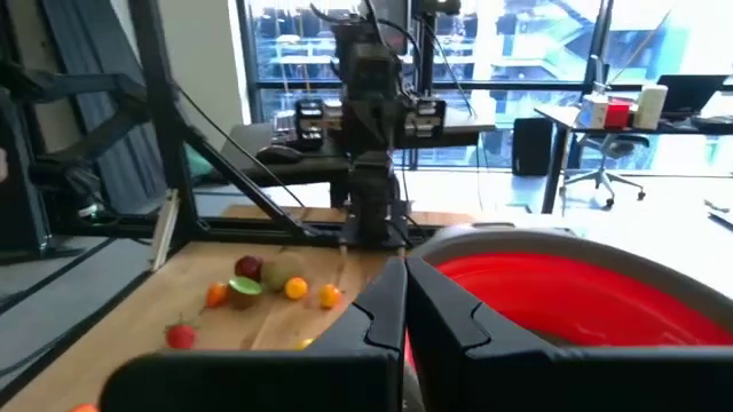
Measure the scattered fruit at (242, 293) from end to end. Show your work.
Actual span ≈ 4.6 cm
Edge pixels: (227, 293), (260, 293)
Apparent span = 260 − 227 = 33 px
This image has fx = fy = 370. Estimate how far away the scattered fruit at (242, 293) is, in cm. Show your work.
Depth = focal length × actual span ÷ apparent span = 370 × 4.6 ÷ 33 = 51.6 cm
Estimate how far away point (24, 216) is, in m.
2.281
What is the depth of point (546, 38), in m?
3.376
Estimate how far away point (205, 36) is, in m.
3.250
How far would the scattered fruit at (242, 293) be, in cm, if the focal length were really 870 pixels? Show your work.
Depth = focal length × actual span ÷ apparent span = 870 × 4.6 ÷ 33 = 121.3 cm
